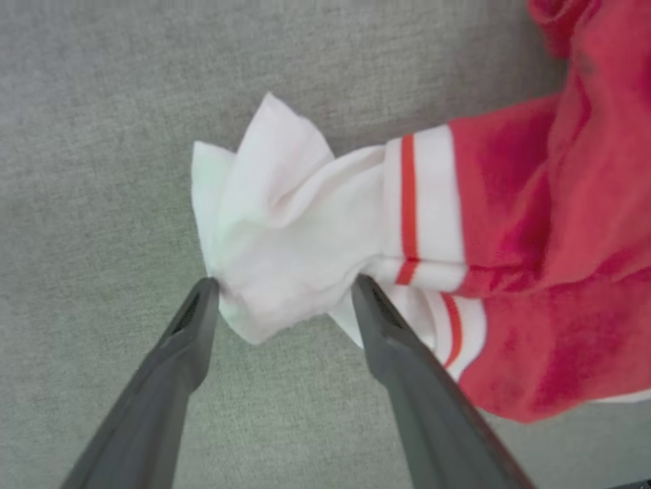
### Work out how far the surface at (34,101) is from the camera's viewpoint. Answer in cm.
11 centimetres

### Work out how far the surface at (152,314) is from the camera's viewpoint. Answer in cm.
12 centimetres

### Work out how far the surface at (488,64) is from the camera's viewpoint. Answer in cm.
11 centimetres

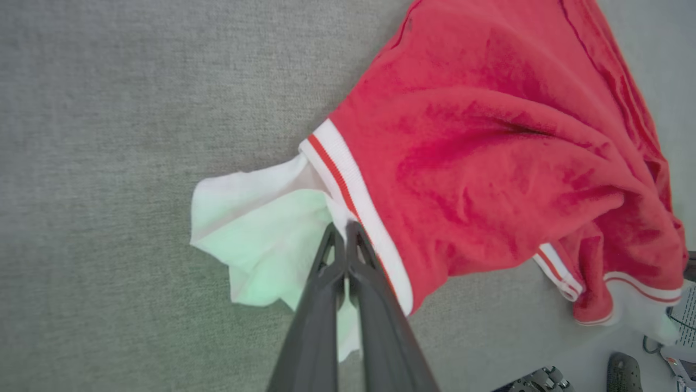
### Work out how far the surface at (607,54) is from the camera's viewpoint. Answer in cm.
22 centimetres

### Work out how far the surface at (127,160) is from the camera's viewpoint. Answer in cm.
11 centimetres

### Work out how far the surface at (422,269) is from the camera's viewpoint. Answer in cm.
14 centimetres

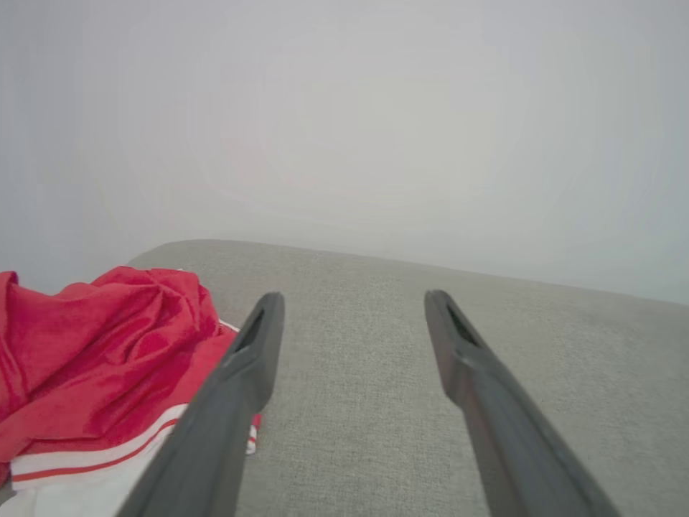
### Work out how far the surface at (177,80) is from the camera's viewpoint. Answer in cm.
53 centimetres

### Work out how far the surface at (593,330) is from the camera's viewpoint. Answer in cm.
34 centimetres

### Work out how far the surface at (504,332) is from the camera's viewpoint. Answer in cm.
33 centimetres

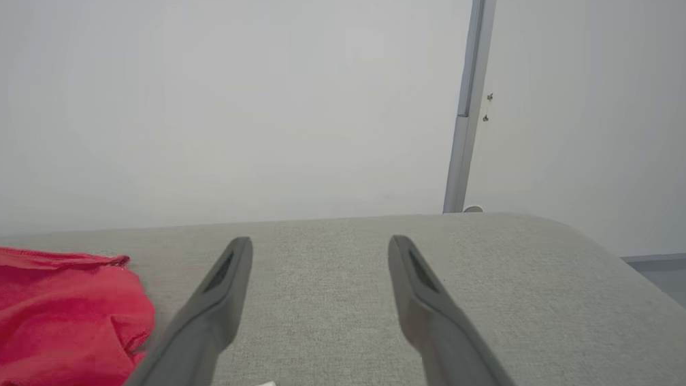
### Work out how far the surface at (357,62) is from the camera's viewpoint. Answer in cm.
53 centimetres

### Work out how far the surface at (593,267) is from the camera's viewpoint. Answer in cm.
38 centimetres

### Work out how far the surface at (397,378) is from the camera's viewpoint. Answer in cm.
24 centimetres

